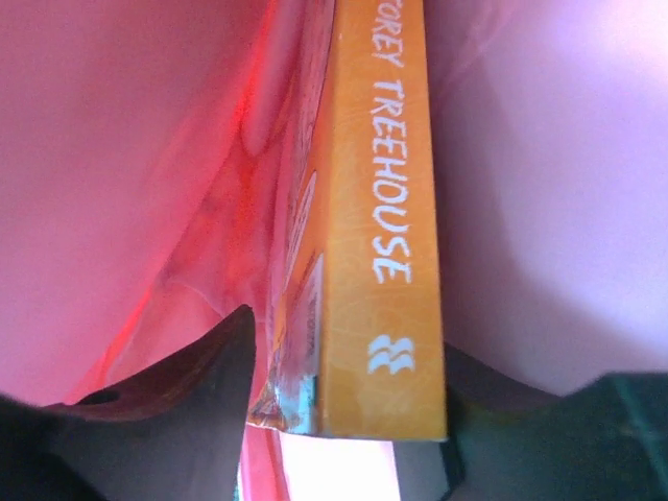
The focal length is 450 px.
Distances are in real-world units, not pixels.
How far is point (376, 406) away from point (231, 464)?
0.049 meters

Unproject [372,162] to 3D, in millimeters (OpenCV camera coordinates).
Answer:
(8, -18, 94)

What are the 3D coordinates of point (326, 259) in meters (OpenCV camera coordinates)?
(-0.002, 0.002, 0.086)

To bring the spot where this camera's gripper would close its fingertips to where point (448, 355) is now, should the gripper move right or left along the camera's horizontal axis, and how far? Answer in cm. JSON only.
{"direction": "right", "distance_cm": 3.0}

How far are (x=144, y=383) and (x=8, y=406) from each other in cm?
4.7

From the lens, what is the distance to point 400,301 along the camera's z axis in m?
0.083

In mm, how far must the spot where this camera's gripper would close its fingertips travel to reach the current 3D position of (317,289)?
61

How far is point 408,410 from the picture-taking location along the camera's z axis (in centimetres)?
7.5

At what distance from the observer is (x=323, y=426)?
0.244ft

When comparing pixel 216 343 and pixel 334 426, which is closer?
pixel 334 426

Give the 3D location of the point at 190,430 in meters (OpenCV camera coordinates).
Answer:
(-0.024, 0.029, 0.073)

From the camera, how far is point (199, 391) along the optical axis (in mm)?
79

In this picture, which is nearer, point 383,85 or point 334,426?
point 334,426

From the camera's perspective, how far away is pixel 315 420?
79 millimetres

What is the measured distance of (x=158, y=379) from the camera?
0.275 feet

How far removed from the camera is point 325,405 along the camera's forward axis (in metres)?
0.075

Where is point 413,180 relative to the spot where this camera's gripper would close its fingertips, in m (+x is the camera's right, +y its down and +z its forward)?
(0.021, -0.035, -0.057)

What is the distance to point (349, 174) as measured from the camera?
9.2cm

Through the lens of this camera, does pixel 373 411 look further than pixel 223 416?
No

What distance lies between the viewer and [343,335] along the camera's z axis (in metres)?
0.080

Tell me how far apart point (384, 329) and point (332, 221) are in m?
0.023

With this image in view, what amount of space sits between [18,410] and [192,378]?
0.048 m

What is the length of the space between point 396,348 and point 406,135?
4.5 cm
